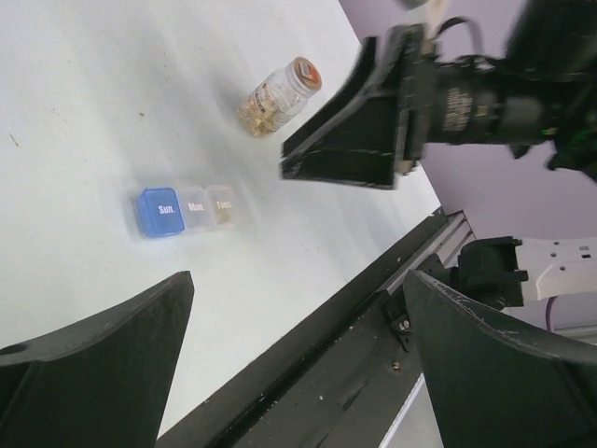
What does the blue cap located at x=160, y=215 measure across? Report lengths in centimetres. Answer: 3.2 centimetres
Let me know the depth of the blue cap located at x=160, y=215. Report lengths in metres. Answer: 0.290 metres
